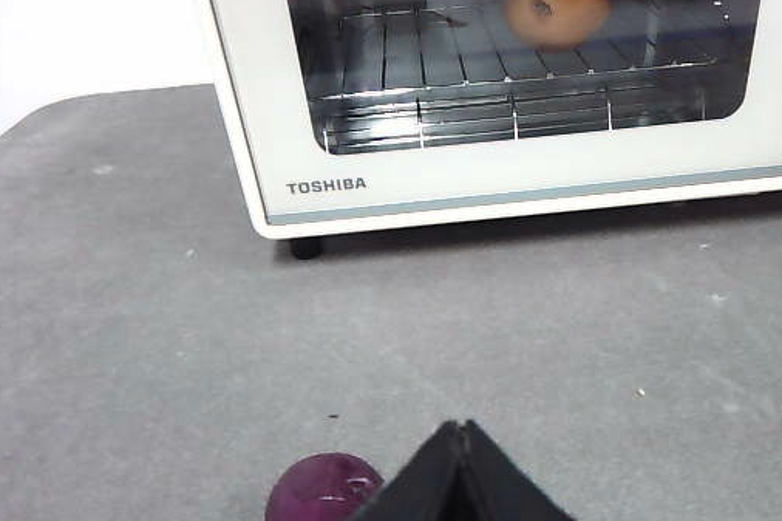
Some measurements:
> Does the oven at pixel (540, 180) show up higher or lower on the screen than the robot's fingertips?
higher
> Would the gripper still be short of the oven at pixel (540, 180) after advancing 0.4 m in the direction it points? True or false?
false
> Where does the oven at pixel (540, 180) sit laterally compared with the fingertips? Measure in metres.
0.043 m to the right
